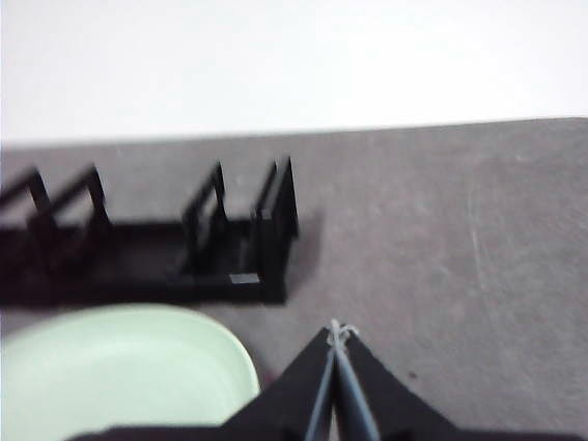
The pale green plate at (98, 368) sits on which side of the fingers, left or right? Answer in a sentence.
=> With respect to the fingers, the pale green plate is located on the left.
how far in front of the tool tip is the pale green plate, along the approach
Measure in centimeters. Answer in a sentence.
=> Only counting the approach direction, the pale green plate is forward of the fingertip plane by 15 centimetres.
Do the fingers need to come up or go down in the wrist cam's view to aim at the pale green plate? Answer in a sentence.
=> In the wrist camera image, pointing straight at the pale green plate requires the gripper to move down.
